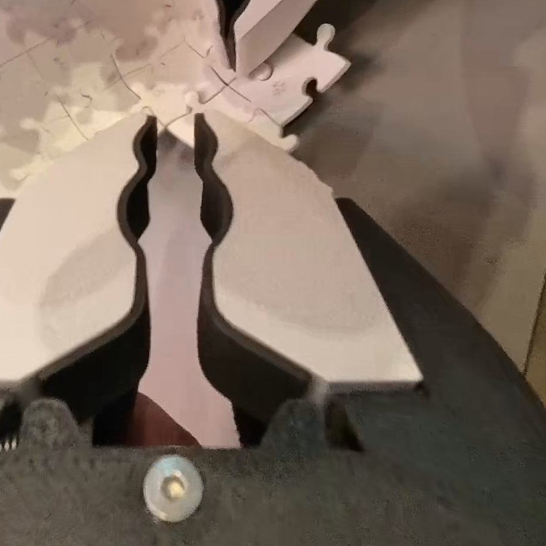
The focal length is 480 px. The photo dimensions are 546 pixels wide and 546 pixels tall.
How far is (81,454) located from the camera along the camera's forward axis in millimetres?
55

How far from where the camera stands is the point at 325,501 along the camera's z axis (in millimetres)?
57

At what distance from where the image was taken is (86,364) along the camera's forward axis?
0.07 m

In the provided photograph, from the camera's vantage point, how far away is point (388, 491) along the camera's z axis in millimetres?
59

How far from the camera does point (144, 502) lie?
5.3 cm

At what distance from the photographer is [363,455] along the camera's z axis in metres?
0.07

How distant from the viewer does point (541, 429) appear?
0.235ft
